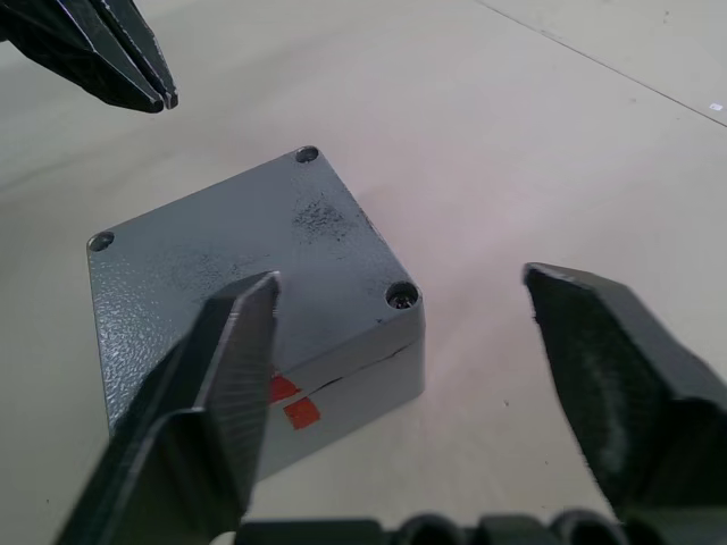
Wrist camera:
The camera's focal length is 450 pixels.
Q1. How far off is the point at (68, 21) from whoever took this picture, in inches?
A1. 4.2 in

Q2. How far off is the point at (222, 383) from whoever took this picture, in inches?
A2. 2.6 in

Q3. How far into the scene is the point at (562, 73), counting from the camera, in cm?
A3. 24.9 cm

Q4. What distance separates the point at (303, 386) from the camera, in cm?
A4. 10.8 cm

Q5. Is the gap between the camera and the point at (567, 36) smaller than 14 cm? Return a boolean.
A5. false

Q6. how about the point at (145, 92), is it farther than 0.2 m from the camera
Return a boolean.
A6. false

